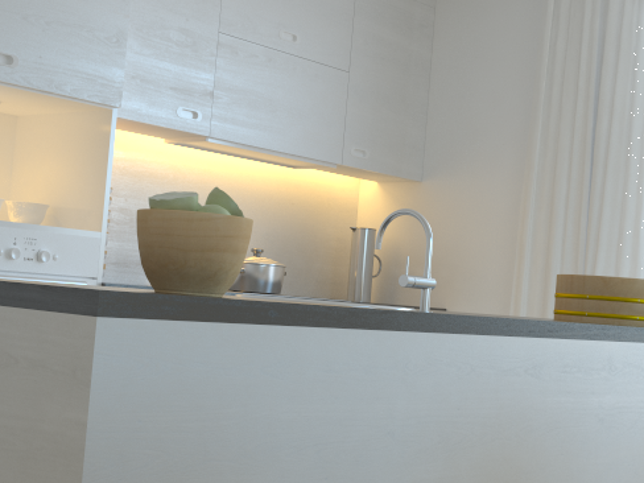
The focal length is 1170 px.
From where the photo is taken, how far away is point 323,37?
5.07 meters

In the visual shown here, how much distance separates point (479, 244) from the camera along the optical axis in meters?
5.38

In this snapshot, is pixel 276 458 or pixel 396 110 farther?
pixel 396 110

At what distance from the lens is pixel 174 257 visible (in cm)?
199

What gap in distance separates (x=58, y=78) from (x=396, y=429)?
2.05m

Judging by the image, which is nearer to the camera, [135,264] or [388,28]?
[135,264]

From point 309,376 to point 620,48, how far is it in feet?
10.8

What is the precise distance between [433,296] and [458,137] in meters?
0.76

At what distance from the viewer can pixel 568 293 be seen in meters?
3.43

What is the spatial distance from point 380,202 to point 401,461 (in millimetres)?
3571

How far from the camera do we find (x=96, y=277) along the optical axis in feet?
13.0

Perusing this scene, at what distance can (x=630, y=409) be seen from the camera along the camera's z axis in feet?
9.84

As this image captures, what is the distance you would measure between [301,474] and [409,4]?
381 cm

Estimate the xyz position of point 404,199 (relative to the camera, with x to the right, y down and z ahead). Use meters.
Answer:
(0.40, -0.20, 5.69)

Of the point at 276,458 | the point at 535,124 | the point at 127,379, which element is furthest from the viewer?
the point at 535,124

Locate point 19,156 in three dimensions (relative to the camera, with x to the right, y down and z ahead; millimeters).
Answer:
(-1119, -315, 4343)

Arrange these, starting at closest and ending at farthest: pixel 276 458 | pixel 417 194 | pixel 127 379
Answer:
1. pixel 127 379
2. pixel 276 458
3. pixel 417 194

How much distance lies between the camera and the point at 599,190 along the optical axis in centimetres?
489

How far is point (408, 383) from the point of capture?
7.50 ft

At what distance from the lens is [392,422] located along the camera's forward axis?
225 centimetres

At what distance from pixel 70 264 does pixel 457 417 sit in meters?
1.87

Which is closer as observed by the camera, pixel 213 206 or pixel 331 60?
pixel 213 206

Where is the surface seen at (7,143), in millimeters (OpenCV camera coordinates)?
(-1163, -364, 4344)
